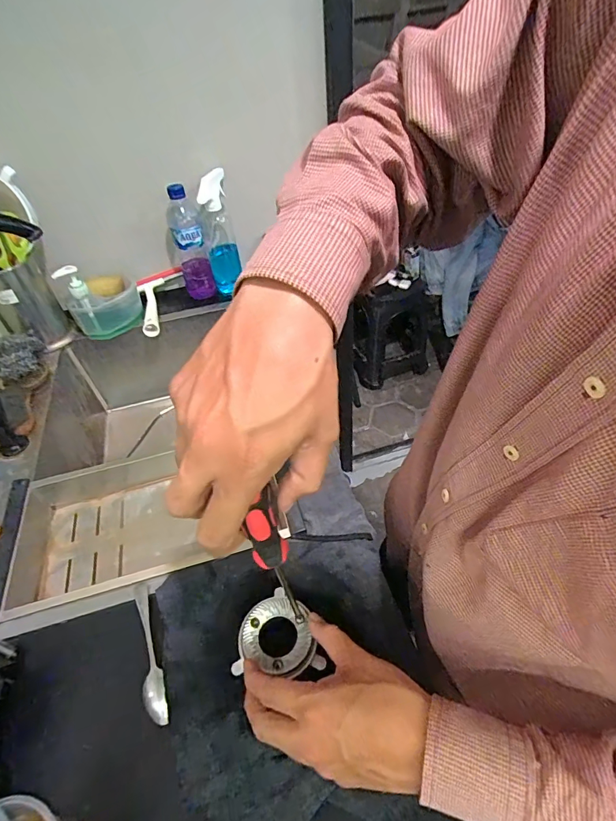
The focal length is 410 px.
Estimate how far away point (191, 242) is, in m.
0.829
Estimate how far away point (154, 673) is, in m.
0.432
